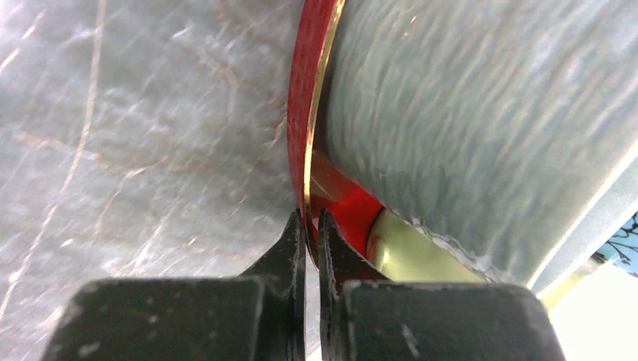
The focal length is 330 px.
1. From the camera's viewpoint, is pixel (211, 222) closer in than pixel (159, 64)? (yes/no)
no
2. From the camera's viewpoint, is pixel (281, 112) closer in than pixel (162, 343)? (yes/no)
no
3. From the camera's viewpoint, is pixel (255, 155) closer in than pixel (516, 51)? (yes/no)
no
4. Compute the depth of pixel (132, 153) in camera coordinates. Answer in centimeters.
9.8
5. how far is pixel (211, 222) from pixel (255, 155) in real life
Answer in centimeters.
3.3
